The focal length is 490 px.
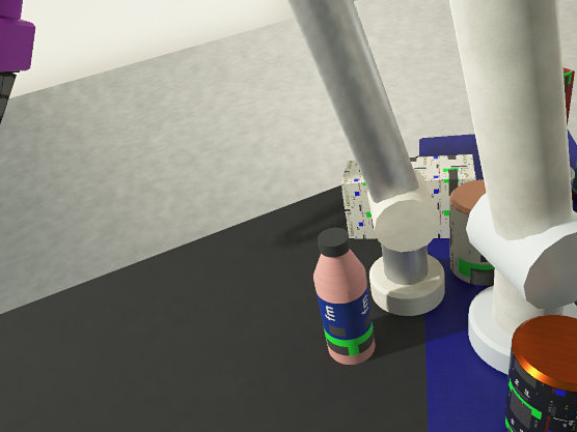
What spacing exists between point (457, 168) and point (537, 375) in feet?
1.091

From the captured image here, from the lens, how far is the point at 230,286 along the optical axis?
26.44 inches

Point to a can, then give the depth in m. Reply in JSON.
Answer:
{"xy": [559, 387], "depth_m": 0.346}

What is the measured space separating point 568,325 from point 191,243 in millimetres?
545

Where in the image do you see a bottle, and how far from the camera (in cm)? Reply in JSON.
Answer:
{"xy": [344, 298], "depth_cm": 47.2}

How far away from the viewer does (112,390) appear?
1.837 feet

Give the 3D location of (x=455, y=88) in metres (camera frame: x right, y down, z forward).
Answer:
(0.914, -0.700, 2.652)

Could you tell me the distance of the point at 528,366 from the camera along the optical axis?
36.2 cm

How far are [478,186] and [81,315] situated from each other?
1.807 ft

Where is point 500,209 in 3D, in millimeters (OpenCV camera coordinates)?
(175, -5, 399)

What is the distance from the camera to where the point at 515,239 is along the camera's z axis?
1.346 ft

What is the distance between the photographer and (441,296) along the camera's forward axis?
22.37 inches

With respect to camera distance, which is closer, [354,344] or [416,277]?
[354,344]

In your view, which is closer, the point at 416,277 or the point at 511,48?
the point at 511,48

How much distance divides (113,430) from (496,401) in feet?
1.274

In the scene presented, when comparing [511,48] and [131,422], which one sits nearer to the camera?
[511,48]

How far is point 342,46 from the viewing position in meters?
0.412

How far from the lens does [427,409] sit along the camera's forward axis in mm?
467

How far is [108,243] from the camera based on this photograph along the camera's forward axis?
78.41 inches
